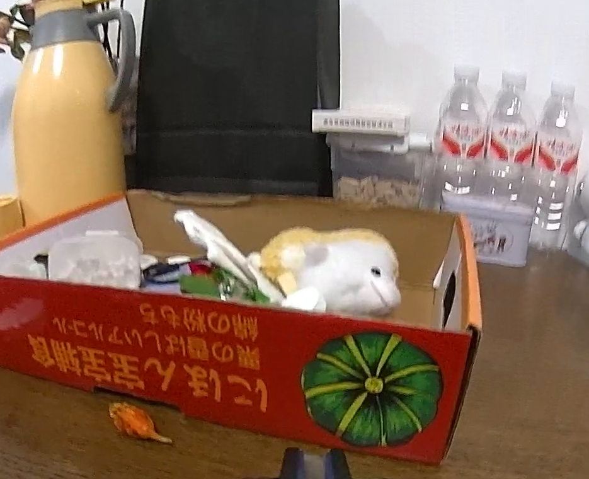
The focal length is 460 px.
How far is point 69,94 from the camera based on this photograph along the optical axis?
47.2 centimetres

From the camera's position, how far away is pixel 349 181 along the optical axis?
532mm

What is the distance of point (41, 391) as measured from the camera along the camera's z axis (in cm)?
24.2

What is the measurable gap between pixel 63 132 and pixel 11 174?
48.9cm

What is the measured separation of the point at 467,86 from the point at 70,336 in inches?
20.87

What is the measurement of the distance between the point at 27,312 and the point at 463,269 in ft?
0.82

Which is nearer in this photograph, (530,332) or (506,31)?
(530,332)

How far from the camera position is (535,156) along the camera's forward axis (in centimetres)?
53.5

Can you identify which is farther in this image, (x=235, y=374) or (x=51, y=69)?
(x=51, y=69)

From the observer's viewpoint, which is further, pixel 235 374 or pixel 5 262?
pixel 5 262

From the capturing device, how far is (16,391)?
24.1cm

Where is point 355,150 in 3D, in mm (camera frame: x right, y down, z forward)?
(66, -100, 516)

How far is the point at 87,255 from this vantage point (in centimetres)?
29.5

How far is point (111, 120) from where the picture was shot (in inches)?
20.30

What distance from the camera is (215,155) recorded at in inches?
23.11

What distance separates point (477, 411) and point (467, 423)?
1.4cm

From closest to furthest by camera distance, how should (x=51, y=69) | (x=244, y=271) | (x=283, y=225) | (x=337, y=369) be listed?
(x=337, y=369), (x=244, y=271), (x=283, y=225), (x=51, y=69)

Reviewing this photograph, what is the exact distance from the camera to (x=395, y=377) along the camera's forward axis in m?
0.18

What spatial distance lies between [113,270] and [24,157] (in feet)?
0.99

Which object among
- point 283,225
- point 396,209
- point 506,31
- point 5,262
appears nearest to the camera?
point 5,262

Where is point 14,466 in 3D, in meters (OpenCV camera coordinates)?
(-0.140, 0.102, 0.180)

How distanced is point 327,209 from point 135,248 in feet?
0.57

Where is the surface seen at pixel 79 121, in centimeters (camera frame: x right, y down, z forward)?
(-23.9, -14.4, 48.3)
